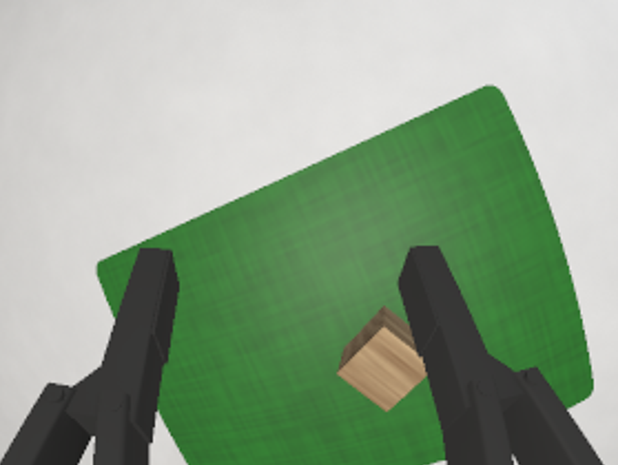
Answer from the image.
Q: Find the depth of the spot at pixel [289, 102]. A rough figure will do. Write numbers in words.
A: Twenty-five centimetres
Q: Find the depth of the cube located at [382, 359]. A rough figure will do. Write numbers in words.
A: Twenty-two centimetres
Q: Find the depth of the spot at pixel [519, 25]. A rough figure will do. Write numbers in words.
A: Twenty-two centimetres
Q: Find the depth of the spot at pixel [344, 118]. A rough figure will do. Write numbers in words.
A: Twenty-five centimetres
